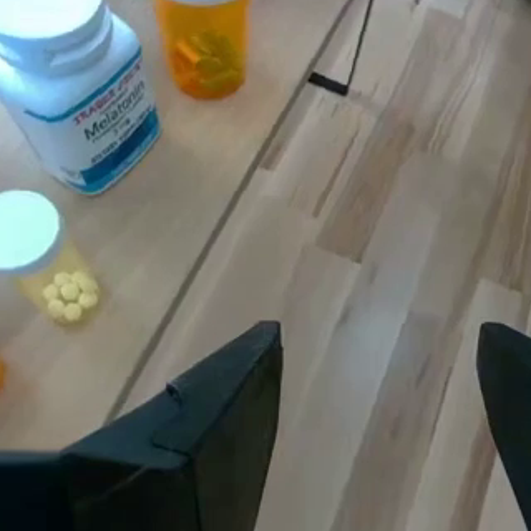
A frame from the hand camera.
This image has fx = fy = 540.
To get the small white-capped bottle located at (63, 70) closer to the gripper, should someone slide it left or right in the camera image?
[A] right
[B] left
A
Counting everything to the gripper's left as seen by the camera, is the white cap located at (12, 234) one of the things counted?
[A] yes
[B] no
A
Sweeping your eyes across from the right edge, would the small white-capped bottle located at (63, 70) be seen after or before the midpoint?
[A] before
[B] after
B
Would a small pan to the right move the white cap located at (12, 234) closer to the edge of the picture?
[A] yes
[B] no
A
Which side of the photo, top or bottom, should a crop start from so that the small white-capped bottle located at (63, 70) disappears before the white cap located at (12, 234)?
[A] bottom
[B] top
B
